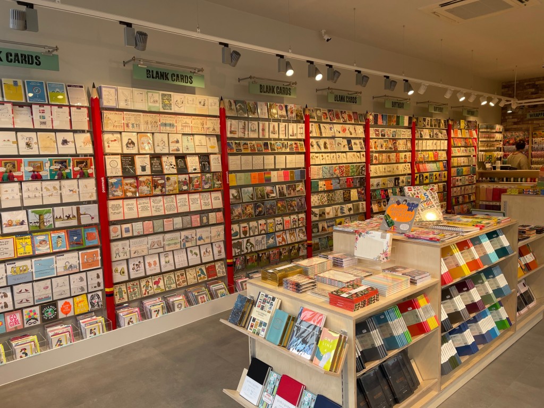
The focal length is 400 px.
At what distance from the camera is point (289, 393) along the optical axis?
267 cm

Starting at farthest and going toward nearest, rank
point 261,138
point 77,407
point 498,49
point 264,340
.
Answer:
1. point 498,49
2. point 261,138
3. point 77,407
4. point 264,340

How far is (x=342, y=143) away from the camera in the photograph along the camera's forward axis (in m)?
6.70

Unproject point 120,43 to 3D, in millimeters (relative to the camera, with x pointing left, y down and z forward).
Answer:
(1657, -1750, 4406)

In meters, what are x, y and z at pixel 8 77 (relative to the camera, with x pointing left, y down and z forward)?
(2.44, -1.17, 3.72)

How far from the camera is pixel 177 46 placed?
484 centimetres

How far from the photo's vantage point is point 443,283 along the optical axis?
307cm

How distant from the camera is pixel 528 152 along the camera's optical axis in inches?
427

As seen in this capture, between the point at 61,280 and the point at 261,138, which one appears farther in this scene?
the point at 261,138

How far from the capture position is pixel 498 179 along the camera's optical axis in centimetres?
984

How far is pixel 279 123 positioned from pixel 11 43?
328 centimetres

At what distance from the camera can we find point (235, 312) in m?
2.92

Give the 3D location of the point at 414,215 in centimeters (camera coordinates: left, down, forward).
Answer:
(-116, 9, 328)

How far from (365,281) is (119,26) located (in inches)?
146

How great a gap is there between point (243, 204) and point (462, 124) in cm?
664

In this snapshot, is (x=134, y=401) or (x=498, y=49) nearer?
(x=134, y=401)

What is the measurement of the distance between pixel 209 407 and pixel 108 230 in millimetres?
2153

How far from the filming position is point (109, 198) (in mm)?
4340

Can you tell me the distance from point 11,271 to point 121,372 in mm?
1419

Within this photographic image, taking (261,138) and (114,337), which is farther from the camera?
(261,138)

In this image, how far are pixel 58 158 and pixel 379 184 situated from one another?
5397 millimetres

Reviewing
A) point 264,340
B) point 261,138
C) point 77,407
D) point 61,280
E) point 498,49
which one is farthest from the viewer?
point 498,49

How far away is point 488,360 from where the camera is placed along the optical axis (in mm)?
3598
